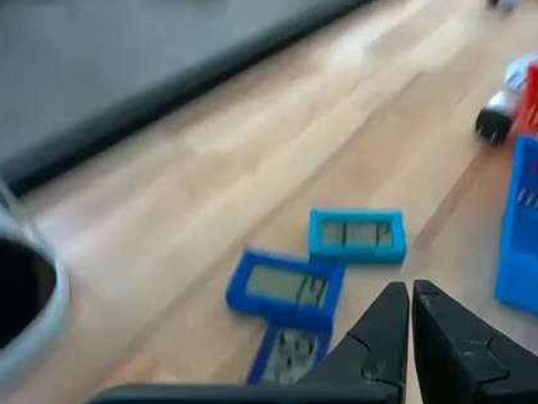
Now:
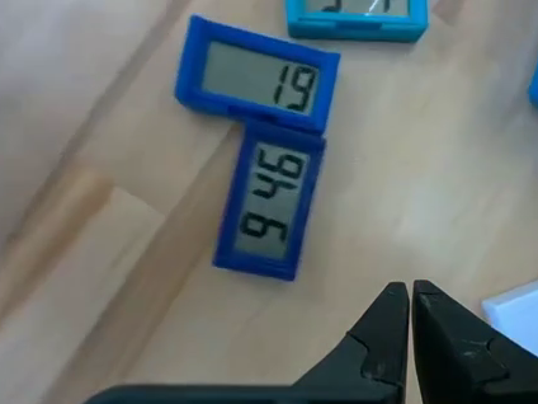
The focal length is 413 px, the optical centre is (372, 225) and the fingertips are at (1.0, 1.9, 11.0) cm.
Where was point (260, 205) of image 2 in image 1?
[276, 373]
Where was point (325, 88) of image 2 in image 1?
[333, 289]
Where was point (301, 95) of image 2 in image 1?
[316, 295]
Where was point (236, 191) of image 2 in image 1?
[258, 363]
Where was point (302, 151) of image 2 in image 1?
[314, 332]
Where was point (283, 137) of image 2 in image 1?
[300, 323]
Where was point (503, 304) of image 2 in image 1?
out of view
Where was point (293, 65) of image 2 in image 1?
[310, 277]
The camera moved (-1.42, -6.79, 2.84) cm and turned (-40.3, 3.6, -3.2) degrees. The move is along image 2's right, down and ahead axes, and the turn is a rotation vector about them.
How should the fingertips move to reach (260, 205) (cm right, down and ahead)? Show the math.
Match in image 1: (276, 373)
Lens distortion: small
Corrected for the turn = (276, 373) rotated by (40.3, -3.6, 3.2) degrees = (246, 63)
Shift in y = 63 − 205 = -142 px
Pixels from centre = 63 − 225 = -162 px
Depth = (focal length × move down − pixels from centre × move ahead) / shift = (413 × (-6.79) − (-162) × 2.84) / (-142) = (-2804.27 − (-460.08)) / (-142) = -2344.19 / (-142) = 16.5 cm
Right of the camera = (x − centre x) × depth / focal length = (260 − 372) × 16.5 / 413 = -4.5 cm
Down from the camera = (y − centre y) × depth / focal length = (205 − 225) × 16.5 / 413 = -0.8 cm
From the fingertips = (right, down, depth) − fingertips = (-4.5, -0.8, 16.5) − (1.0, 1.9, 11.0) = (-5.5, -2.7, 5.5) cm
Between the fingers? no
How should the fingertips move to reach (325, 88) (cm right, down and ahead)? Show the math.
Match in image 1: (333, 289)
Lens distortion: small
Corrected for the turn = (333, 289) rotated by (40.3, -3.6, 3.2) degrees = (302, -33)
Shift in y = -33 − 88 = -121 px
Pixels from centre = -33 − 225 = -258 px
Depth = (focal length × move down − pixels from centre × move ahead) / shift = (413 × (-6.79) − (-258) × 2.84) / (-121) = (-2804.27 − (-732.72)) / (-121) = -2071.55 / (-121) = 17.1 cm
Right of the camera = (x − centre x) × depth / focal length = (325 − 372) × 17.1 / 413 = -1.9 cm
Down from the camera = (y − centre y) × depth / focal length = (88 − 225) × 17.1 / 413 = -5.7 cm
From the fingertips = (right, down, depth) − fingertips = (-1.9, -5.7, 17.1) − (1.0, 1.9, 11.0) = (-2.9, -7.6, 6.1) cm
Between the fingers? no
